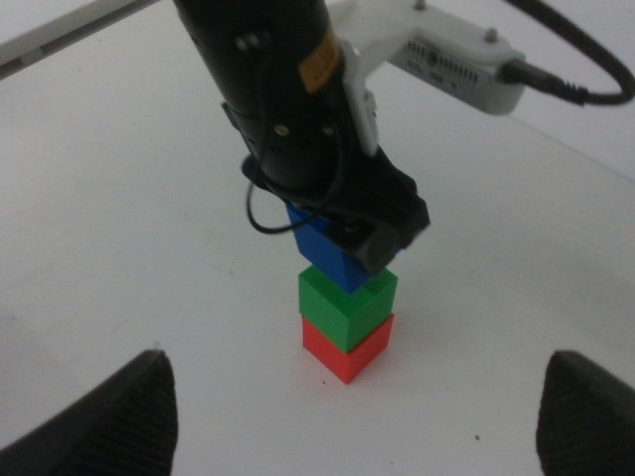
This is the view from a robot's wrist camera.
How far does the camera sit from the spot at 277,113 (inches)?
~9.7in
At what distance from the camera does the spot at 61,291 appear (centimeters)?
~51.9cm
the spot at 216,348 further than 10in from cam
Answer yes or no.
yes
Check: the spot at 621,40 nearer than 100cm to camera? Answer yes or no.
yes
